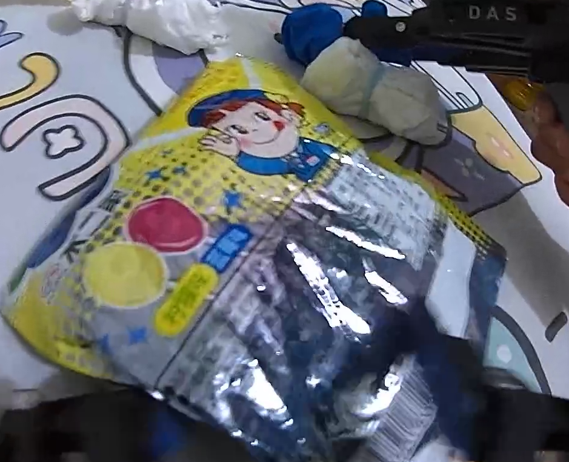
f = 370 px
Can you estimate how far pixel column 128, row 99 is from the diaper located at column 379, row 92? (in cm) Answer in JSON.
Answer: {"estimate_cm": 12.3}
Can you estimate how far pixel column 142, row 131 is from the blue glove located at column 312, row 29? (in cm) Answer in JSON.
Answer: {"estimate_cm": 10.4}
Can you estimate how far pixel column 374, row 254 is from pixel column 67, row 424? (in cm) Answer in JSON.
Answer: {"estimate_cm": 10.5}
Can you estimate how far pixel column 424, row 244 is from pixel column 172, row 259? (in cm) Answer in JSON.
Answer: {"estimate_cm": 10.1}
How far off is the diaper located at column 379, row 92 from whoever took this picture? (in cm) Answer in JSON.
Answer: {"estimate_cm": 17.6}
Need depth of the blue glove located at column 312, row 29 from the camera. (in cm) Answer in JSON.
Answer: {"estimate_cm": 17.8}
